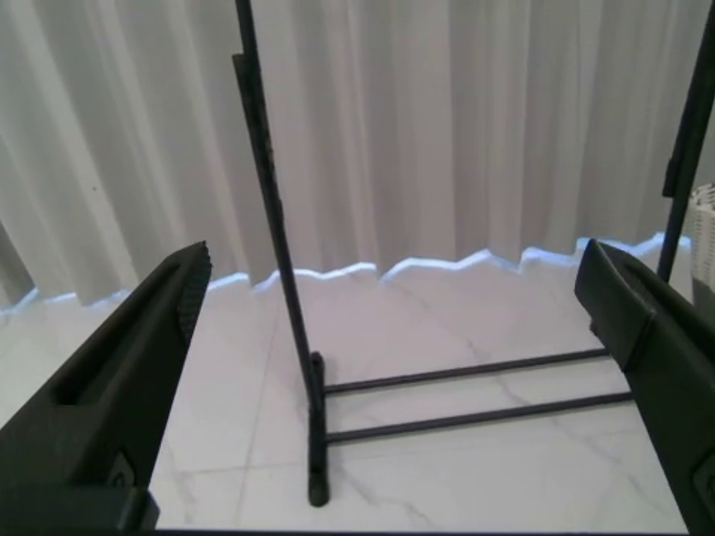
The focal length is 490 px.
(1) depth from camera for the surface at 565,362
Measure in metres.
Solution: 1.133
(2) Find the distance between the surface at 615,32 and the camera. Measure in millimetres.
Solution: 1230
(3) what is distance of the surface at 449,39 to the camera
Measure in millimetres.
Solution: 1224
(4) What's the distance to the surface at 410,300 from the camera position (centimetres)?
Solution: 141.3
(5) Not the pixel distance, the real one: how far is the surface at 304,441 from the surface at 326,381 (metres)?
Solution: 0.183
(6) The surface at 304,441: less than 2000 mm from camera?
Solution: Yes
